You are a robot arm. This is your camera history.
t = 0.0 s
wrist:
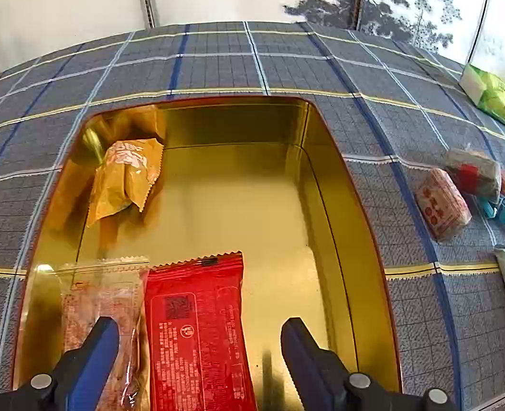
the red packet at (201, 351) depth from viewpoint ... 13.2 cm.
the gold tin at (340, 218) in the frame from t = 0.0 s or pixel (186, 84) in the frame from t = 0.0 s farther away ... Pixel (186, 84) in the frame from t = 0.0 s.
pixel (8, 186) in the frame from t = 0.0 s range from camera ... 21.5 cm.
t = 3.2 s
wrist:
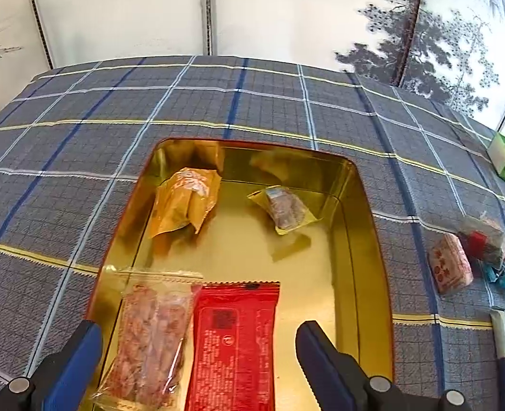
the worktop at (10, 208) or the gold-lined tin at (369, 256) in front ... The gold-lined tin.
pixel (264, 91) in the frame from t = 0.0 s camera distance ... 31.1 cm.
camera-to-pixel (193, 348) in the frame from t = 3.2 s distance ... 16.2 cm.
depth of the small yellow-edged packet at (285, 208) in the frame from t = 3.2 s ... 23.8 cm.
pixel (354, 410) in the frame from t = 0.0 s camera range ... 6.2 cm.
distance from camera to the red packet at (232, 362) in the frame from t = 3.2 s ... 15.9 cm.
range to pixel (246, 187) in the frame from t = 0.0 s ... 22.1 cm.
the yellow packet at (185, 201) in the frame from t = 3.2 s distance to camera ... 21.8 cm.
